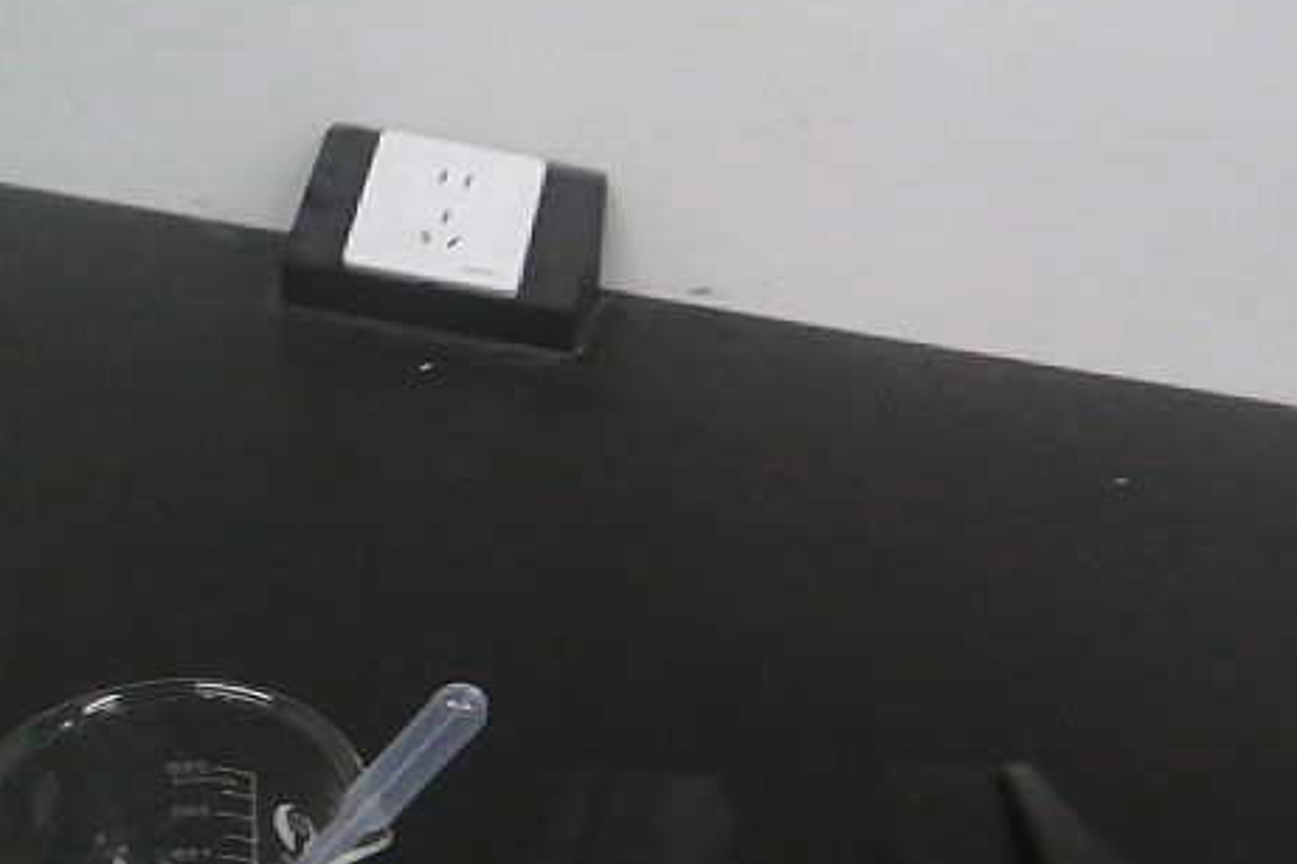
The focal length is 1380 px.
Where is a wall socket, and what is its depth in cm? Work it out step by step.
Position in the image: (448, 209)
Edges: (362, 197), (531, 230)
Size in the image = √((531 − 362)² + (230 − 197)²) = 172 px
Physical size ≈ 8.6 cm
Depth = focal length × physical size / size in the image = 1380 × 8.6 / 172 = 69.0 cm
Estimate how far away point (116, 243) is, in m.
0.72
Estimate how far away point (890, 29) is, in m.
0.71
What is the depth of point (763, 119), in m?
0.73
